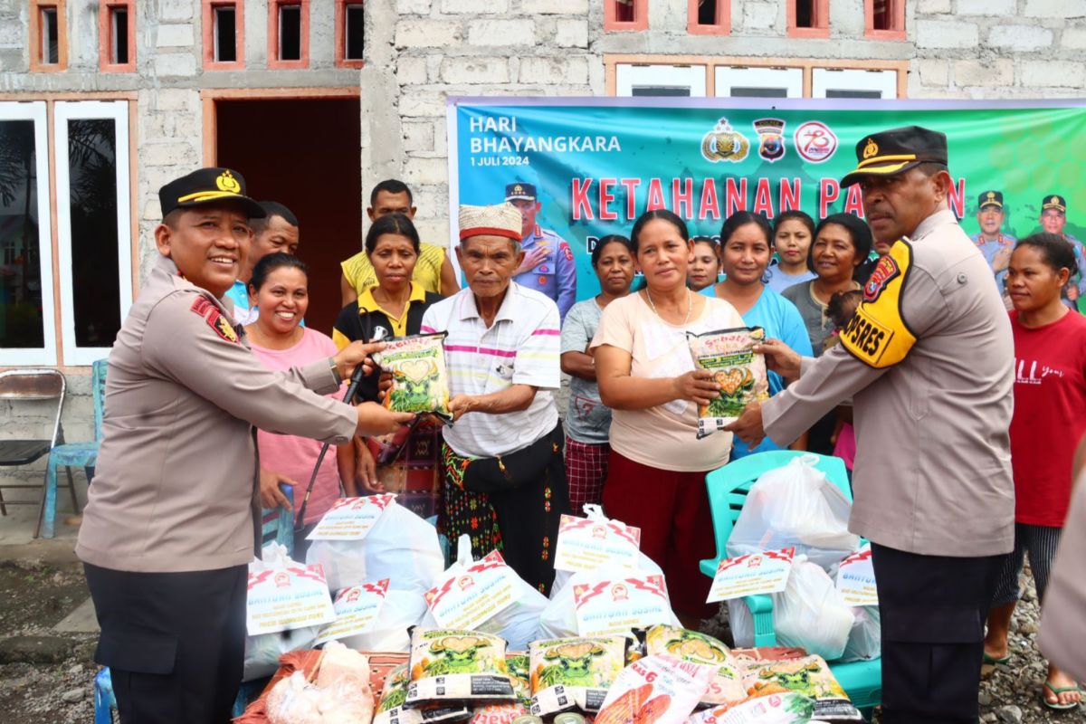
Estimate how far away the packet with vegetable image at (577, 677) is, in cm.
188.4
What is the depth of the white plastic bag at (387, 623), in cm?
226.2
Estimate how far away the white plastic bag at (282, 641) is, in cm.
213.4
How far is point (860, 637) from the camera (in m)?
2.373
